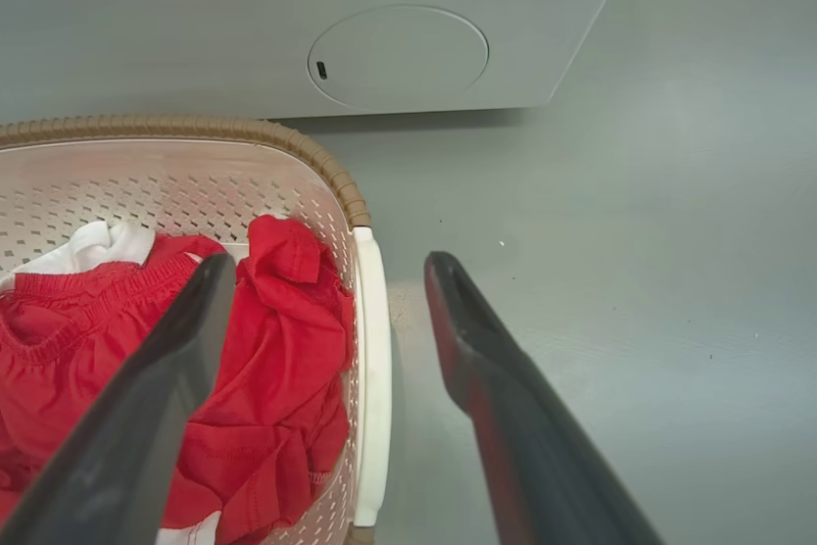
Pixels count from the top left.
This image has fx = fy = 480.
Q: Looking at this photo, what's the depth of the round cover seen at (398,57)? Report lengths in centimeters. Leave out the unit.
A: 29.1
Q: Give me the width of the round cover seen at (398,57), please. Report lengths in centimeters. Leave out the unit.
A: 11.0
